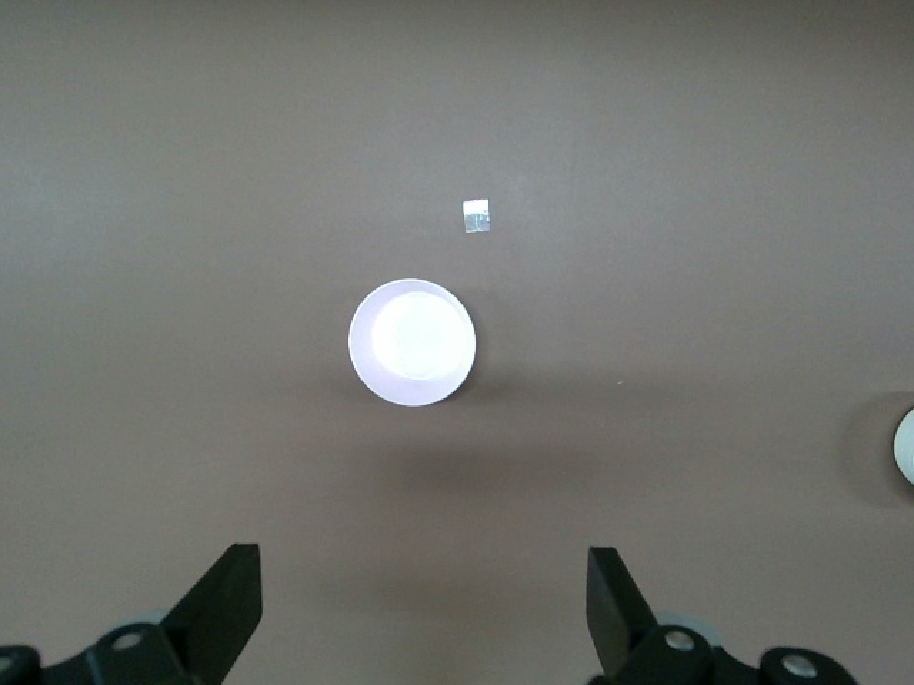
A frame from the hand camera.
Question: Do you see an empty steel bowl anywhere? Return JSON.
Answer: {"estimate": false}

Question: Is there a small pale scrap in view? Return JSON.
Answer: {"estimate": true}

